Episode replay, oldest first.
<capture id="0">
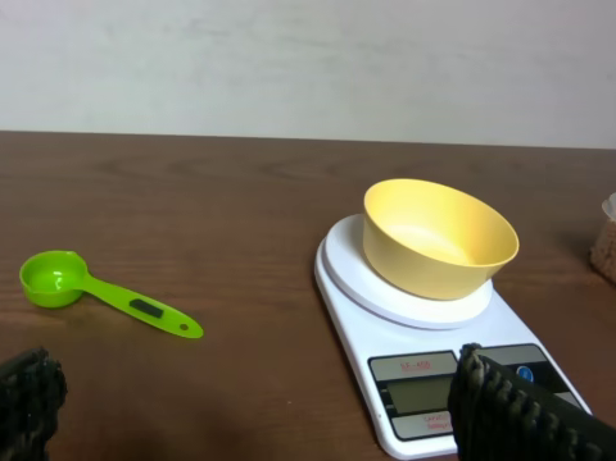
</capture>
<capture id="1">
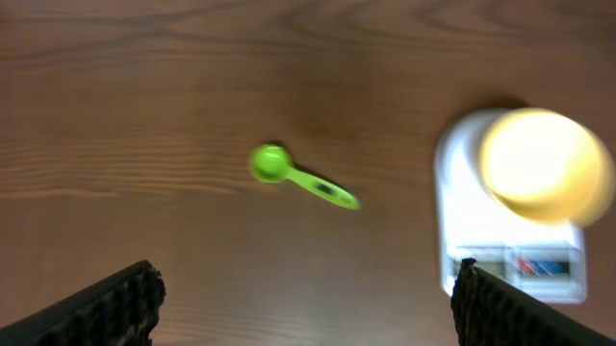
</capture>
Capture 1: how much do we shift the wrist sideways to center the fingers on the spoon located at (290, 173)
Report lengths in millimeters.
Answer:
Around 26 mm left.
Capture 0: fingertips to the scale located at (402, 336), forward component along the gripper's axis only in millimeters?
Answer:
That'd be 164 mm.
